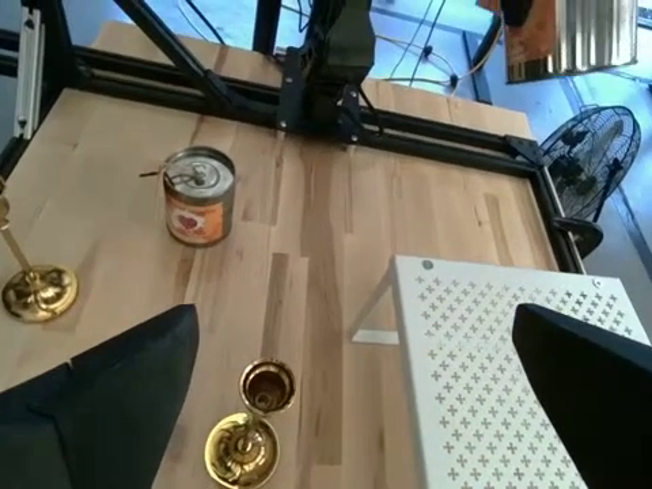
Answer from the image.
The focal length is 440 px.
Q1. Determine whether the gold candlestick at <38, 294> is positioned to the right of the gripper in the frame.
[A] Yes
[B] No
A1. [B] No

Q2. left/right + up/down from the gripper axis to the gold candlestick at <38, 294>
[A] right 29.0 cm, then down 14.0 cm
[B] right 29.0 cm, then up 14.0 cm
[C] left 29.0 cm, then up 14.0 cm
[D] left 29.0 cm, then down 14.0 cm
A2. [D] left 29.0 cm, then down 14.0 cm

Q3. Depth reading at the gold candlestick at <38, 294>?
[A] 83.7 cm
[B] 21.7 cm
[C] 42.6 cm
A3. [C] 42.6 cm

